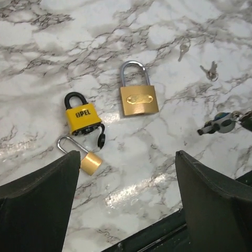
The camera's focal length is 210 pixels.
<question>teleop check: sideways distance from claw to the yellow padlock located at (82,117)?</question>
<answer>That's 0.073 m left.</answer>
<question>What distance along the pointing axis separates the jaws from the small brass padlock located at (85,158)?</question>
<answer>0.083 m or so.</answer>
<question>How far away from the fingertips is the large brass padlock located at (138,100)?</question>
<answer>That's about 0.218 m.</answer>
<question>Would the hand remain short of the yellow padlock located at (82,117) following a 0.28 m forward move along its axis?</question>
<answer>No.</answer>
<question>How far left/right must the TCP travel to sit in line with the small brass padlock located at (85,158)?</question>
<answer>About 0.070 m left.</answer>
